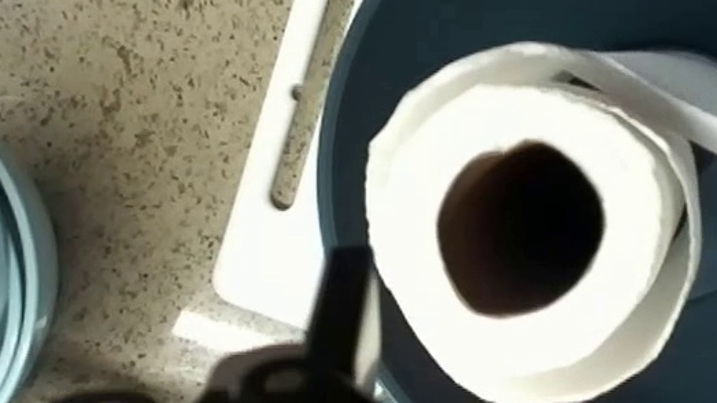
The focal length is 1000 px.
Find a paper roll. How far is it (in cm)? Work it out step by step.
Position in the image: (531, 181)
Endpoints: (518, 43), (680, 309)
Span in the image = √((680 − 518)² + (309 − 43)²) = 311 px
True span ≈ 7.7 cm
Distance from the camera = focal length × true span / span in the image = 1000 × 7.7 / 311 = 24.8 cm
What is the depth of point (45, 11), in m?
0.58
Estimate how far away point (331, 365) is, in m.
0.12
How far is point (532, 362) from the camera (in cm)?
24.1
